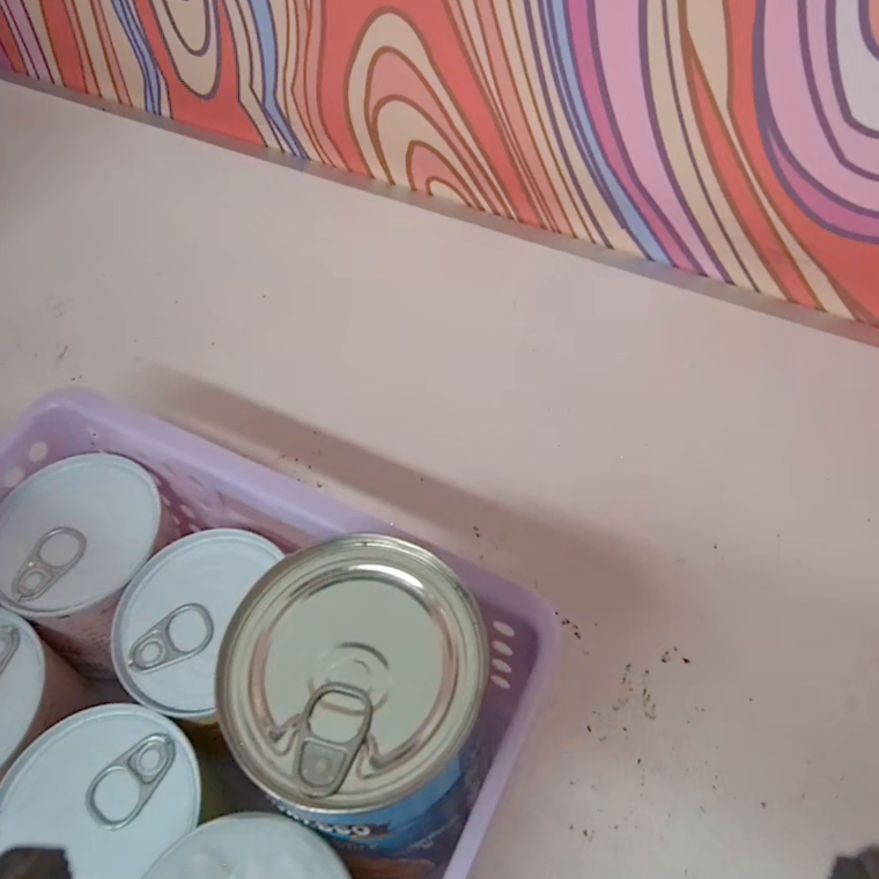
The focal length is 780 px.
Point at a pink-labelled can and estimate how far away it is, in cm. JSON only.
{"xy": [72, 533], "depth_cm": 33.8}
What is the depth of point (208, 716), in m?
0.294
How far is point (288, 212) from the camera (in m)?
0.561
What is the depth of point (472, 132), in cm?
54.4
